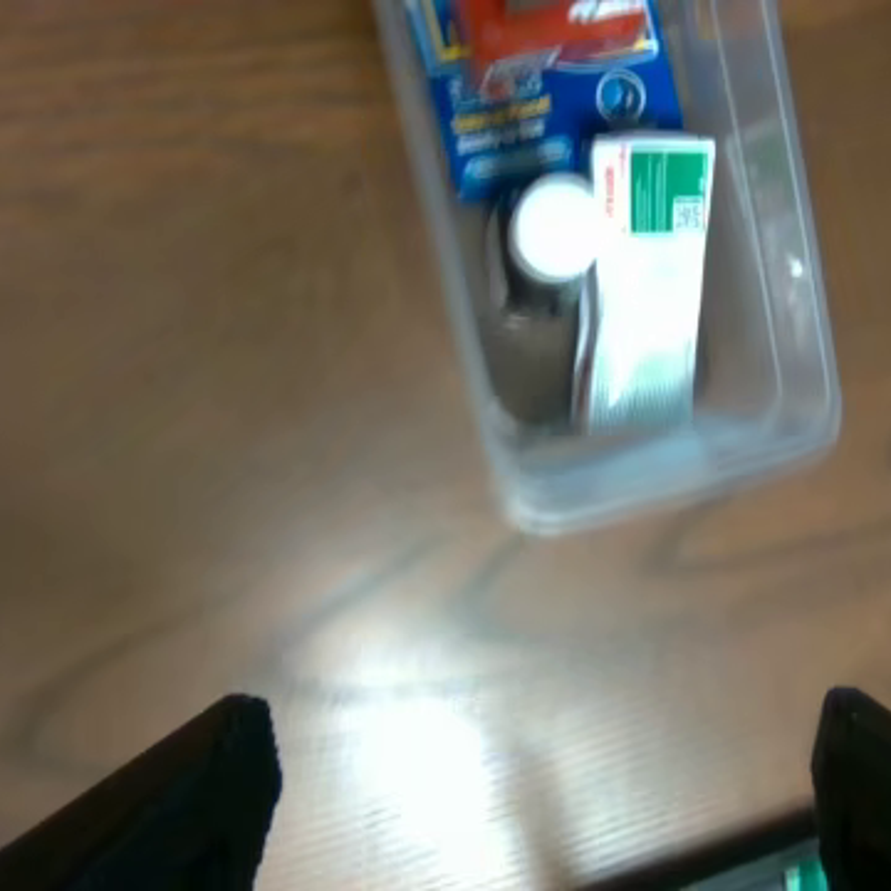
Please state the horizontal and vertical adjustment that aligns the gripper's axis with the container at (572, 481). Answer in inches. To center the container at (572, 481) on the tool axis, the gripper moves 0.8in right and 3.0in down.
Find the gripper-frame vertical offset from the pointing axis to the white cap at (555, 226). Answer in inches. The up/down move of the end effector in its own frame that lines it up with the white cap at (555, 226) is 0.9in up.
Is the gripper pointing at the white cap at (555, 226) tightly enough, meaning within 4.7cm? yes
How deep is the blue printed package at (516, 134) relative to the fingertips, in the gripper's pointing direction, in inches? For the fingertips to be even with the blue printed package at (516, 134), the arm must advance 11.0in.
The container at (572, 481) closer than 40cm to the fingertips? yes
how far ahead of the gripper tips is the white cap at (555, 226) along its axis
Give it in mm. Moving straight along its axis, the tool tip reaches the level of the white cap at (555, 226) after 188mm.
